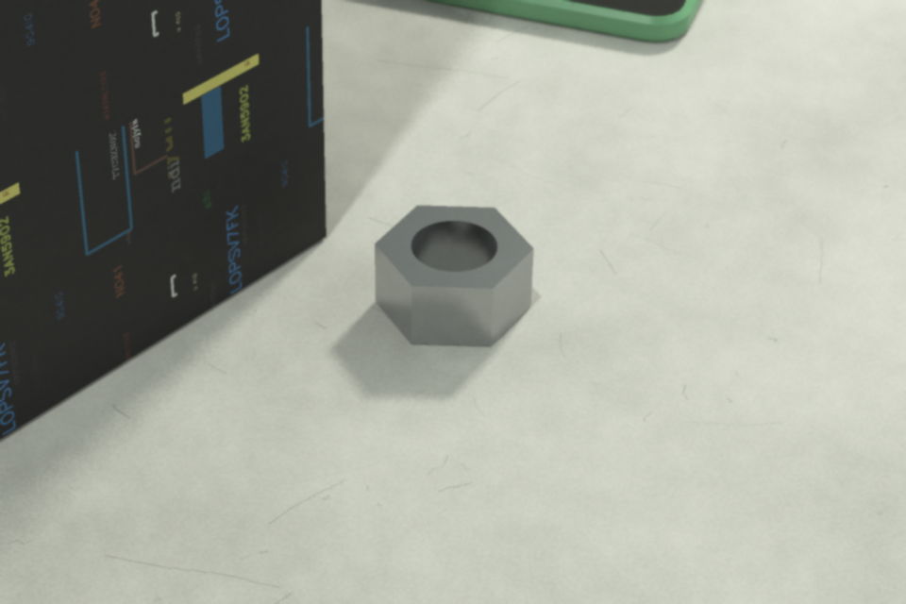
depth to pixel 130,214: 50.0 cm.
depth to the nut at 453,275: 52.2 cm.
depth to pixel 728,417: 51.0 cm.
depth to pixel 75,285: 49.6 cm.
depth to pixel 172,128: 49.9 cm.
depth to pixel 30,538: 47.5 cm.
deeper of pixel 381,360 and pixel 623,39: Pixel 623,39.
